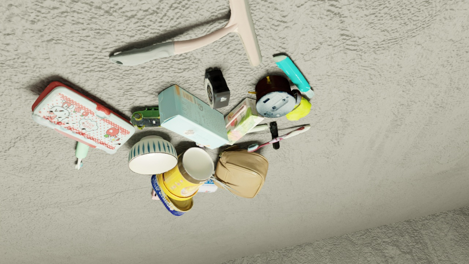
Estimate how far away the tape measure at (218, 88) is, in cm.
65.0
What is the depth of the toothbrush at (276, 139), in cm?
88.6
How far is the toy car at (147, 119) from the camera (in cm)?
71.2
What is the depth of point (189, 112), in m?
0.688
